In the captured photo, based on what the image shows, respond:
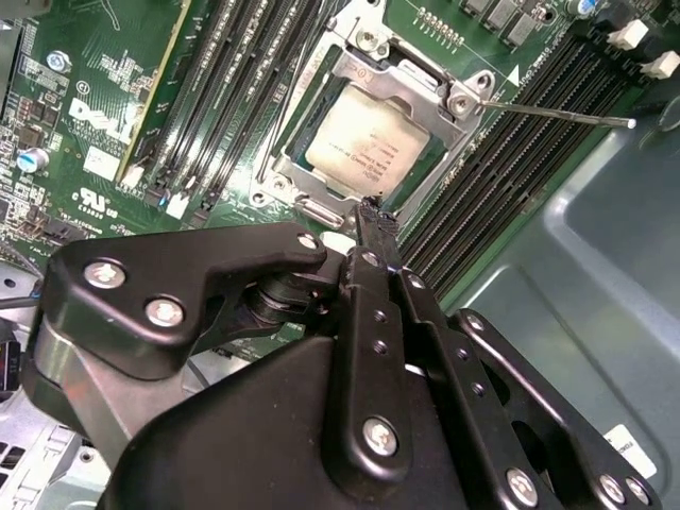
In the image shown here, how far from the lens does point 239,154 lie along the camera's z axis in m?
0.183

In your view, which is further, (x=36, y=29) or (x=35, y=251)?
(x=35, y=251)

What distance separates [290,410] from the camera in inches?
2.69

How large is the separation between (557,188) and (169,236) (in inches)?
7.19

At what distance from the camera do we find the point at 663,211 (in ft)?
0.506

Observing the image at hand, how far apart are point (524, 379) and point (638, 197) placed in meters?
0.111

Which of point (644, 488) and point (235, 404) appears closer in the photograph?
point (235, 404)

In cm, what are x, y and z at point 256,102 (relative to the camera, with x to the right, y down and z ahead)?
(-3.4, -6.2, 17.2)

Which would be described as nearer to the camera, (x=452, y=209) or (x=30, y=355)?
(x=30, y=355)

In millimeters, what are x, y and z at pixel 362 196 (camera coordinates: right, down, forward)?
(11, -25, 189)

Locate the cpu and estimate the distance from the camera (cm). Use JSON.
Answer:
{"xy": [367, 143], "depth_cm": 17.6}

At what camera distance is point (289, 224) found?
117 millimetres

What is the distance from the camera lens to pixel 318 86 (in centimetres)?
17.0

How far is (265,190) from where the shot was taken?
0.189 meters

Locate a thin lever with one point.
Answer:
[558, 113]

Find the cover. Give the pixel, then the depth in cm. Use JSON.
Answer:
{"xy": [409, 72], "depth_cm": 15.4}

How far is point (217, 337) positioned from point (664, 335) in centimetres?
13.6

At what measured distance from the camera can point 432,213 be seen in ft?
0.658

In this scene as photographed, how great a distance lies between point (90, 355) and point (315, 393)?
0.037 meters

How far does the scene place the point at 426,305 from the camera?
11.7 centimetres
